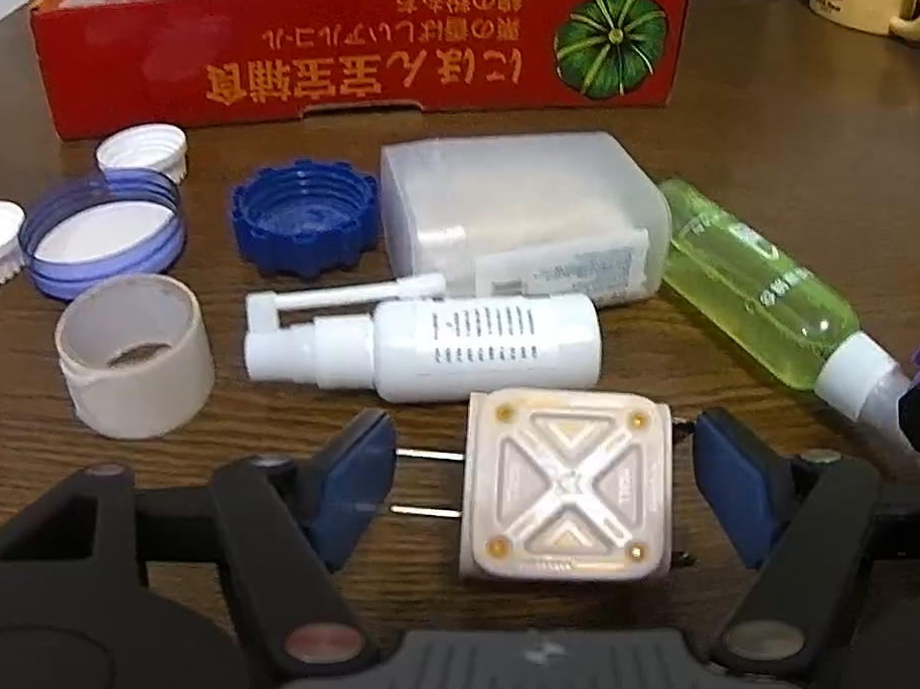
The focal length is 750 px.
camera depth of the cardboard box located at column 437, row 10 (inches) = 13.2
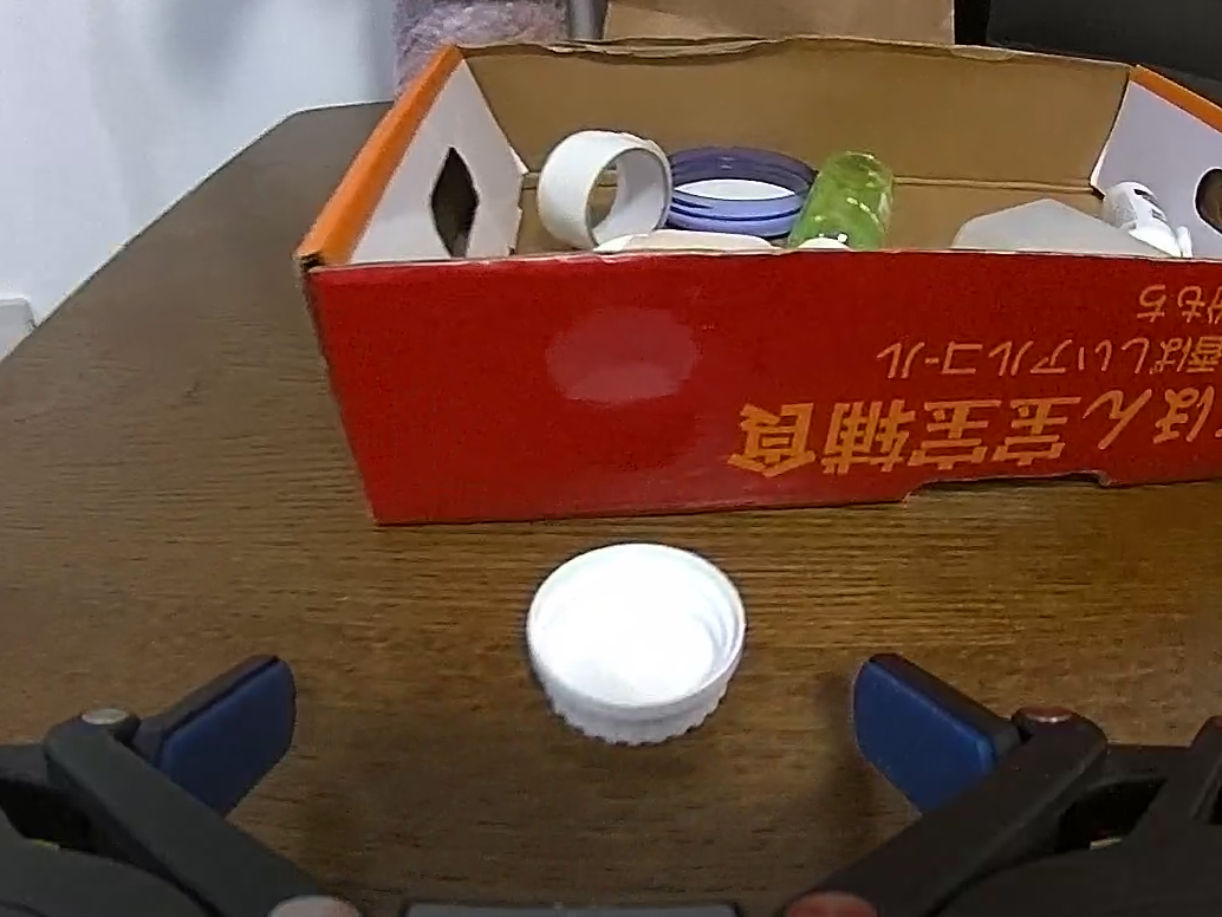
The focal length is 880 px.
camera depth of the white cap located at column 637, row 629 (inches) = 6.4
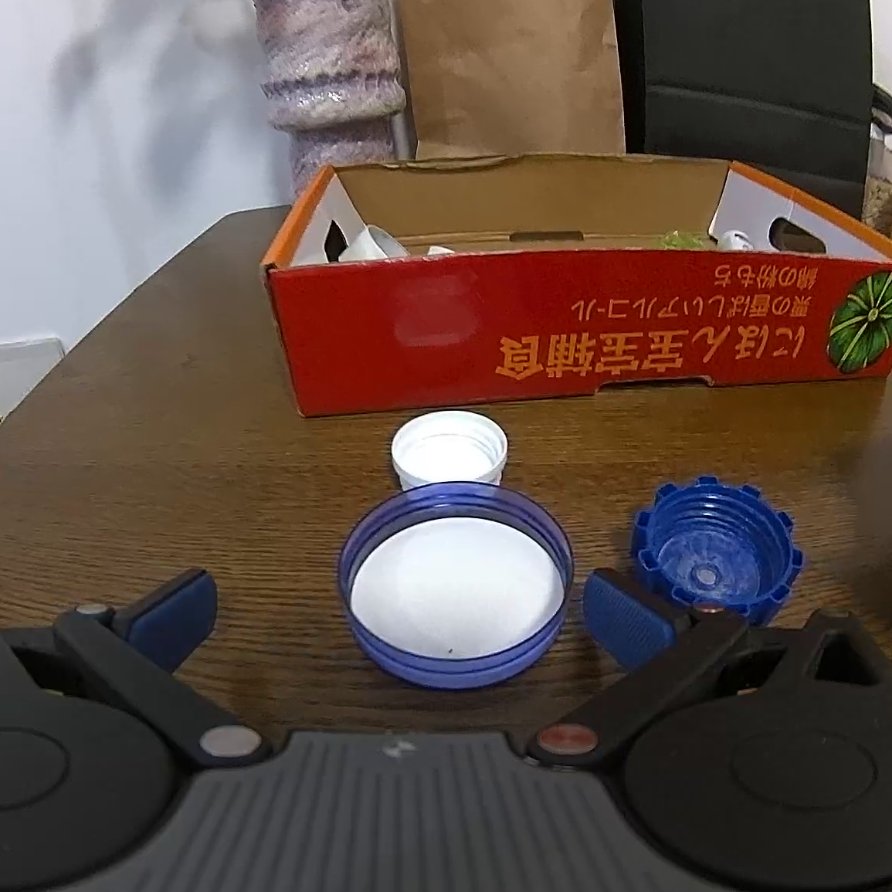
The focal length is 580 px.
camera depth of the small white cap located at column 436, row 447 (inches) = 8.0
